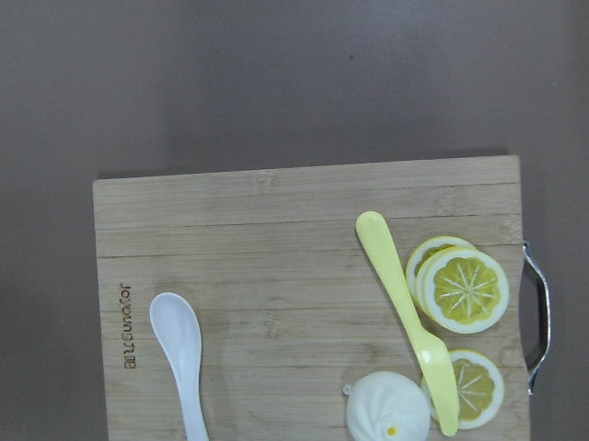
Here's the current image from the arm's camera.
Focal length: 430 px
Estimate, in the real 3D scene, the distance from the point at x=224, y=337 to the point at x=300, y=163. About 5.9 inches.
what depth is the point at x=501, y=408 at About 12.2 inches.
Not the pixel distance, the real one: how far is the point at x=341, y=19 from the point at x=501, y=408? About 12.5 inches.
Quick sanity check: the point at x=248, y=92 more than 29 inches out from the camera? No.
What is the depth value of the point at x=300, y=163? About 13.4 inches.
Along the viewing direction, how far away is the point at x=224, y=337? About 13.2 inches.
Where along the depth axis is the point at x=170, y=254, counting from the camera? About 13.4 inches.
